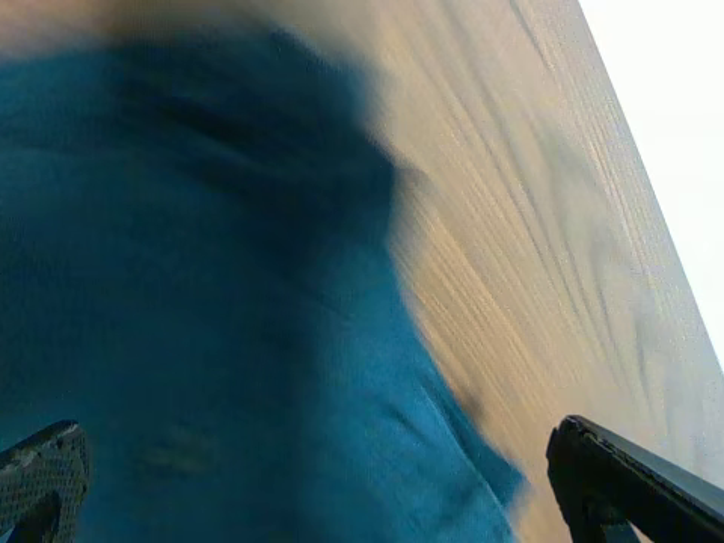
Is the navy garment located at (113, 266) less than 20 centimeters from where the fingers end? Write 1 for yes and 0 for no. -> 1
